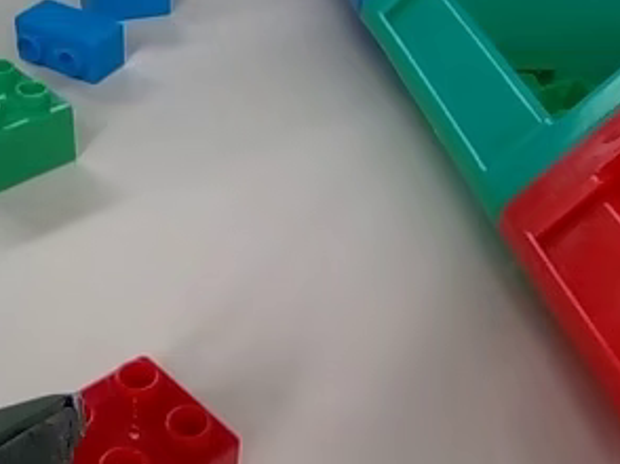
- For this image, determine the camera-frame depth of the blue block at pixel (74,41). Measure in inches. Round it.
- approx. 11 in
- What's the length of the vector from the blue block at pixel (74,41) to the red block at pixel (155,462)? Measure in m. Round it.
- approx. 0.18 m
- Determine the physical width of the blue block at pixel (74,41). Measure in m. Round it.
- approx. 0.02 m
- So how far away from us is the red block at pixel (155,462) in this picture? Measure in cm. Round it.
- approx. 16 cm
